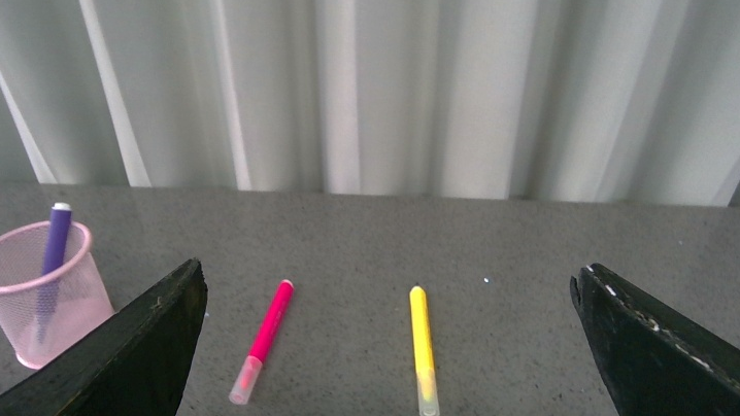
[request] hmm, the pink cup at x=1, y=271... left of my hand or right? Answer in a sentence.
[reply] For the pink cup at x=1, y=271, it's left.
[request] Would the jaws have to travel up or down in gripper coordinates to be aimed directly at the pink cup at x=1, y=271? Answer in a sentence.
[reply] Move the gripper down.
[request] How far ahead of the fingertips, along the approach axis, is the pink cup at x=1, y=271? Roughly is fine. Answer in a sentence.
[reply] The pink cup at x=1, y=271 is 229mm ahead.
